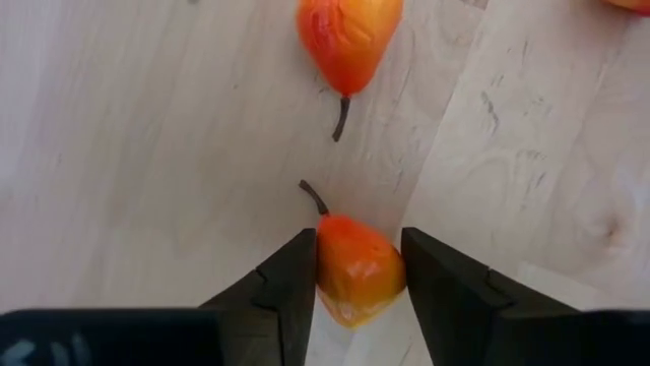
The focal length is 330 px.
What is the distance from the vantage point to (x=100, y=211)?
0.119 meters

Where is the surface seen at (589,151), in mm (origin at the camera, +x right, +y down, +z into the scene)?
(90, -11, 111)

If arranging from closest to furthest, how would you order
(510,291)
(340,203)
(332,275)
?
1. (510,291)
2. (332,275)
3. (340,203)

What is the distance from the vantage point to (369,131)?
0.113 m

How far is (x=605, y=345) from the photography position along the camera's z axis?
0.121ft

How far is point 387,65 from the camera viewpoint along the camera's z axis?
11.1 centimetres

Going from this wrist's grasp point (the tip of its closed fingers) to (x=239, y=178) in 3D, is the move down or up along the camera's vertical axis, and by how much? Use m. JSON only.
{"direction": "up", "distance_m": 0.021}

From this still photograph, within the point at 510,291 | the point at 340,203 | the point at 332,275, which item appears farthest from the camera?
the point at 340,203

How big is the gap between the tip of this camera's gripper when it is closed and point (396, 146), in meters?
0.035

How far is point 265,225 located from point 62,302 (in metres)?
0.083

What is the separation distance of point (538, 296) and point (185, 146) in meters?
0.111

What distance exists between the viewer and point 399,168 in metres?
0.114

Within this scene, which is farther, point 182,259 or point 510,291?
point 182,259

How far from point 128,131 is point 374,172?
0.289 feet

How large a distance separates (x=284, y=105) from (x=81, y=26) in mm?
76

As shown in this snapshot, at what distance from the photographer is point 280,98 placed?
113mm

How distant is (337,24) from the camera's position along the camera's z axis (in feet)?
0.289

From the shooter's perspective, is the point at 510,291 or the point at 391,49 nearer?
the point at 510,291

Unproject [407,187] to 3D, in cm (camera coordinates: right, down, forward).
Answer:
(2.8, 0.1, 11.4)

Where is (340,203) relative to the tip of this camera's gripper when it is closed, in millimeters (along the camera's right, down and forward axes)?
(-6, -12, 6)

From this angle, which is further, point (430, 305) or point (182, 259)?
point (182, 259)

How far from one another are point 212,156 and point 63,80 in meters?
0.059

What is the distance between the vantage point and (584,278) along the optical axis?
11.5 cm

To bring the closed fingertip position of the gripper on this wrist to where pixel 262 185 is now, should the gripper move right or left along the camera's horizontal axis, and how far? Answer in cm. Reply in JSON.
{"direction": "left", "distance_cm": 3.3}

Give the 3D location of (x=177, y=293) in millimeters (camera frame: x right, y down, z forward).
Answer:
(-55, 40, 120)

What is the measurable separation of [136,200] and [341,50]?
0.089 m

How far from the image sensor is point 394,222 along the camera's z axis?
0.379 feet
